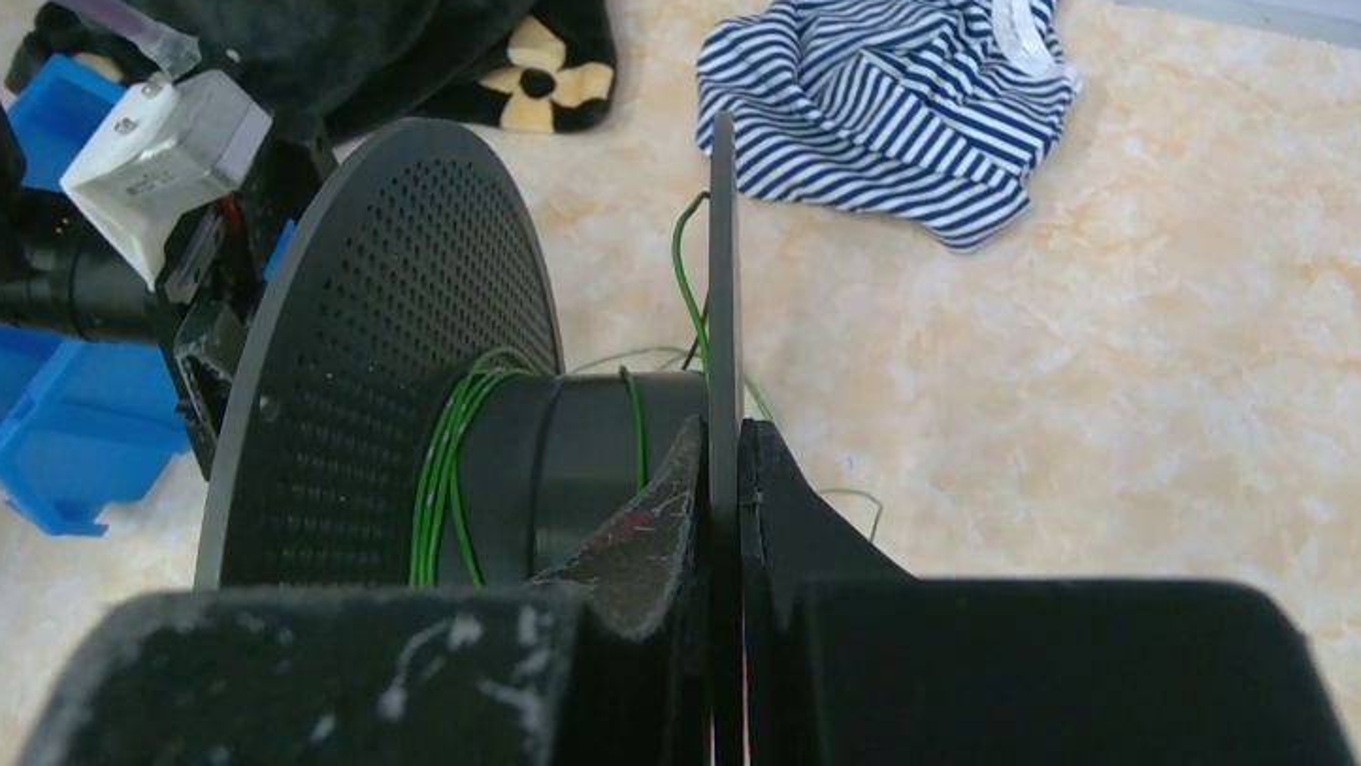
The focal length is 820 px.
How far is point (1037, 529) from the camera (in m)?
0.446
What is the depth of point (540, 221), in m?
0.540
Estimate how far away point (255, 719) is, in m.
0.030
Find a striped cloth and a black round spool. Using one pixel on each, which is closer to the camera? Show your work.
Striped cloth: at (896, 85), depth ~ 47.8 cm
Black round spool: at (408, 289), depth ~ 15.4 cm
Compare the depths: 15.4 < 47.8
Closer to the camera: black round spool
